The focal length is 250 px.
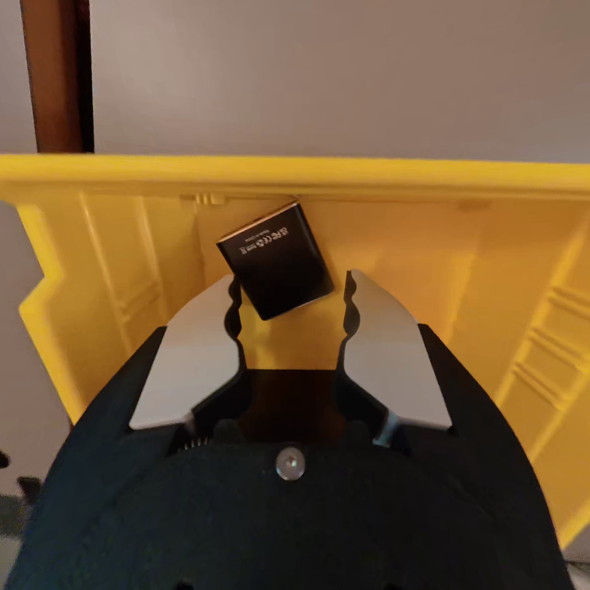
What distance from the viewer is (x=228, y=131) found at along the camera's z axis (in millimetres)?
137

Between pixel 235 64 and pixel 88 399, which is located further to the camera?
pixel 235 64

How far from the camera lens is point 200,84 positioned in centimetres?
12.8

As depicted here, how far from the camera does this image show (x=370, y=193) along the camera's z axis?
73 millimetres

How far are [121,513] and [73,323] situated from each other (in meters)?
0.06

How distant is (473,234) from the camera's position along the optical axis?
0.526ft

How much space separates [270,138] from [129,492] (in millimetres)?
156

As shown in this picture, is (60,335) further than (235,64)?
No

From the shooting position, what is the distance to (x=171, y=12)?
117 millimetres

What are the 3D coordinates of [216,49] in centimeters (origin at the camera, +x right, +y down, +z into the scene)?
(-3.9, -12.2, 12.3)

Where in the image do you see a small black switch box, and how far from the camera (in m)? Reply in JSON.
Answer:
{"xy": [277, 258], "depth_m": 0.144}

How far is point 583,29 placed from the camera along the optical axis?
123 mm

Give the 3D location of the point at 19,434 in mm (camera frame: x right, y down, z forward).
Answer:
(-251, 127, 225)

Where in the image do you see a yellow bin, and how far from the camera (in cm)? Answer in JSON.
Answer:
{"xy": [319, 175], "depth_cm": 5.5}

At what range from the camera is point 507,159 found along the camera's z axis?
0.15 m

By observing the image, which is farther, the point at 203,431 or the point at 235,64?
the point at 235,64

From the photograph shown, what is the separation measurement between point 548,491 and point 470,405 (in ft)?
0.42

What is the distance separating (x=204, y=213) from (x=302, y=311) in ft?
0.30

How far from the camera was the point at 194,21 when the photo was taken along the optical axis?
0.390 feet
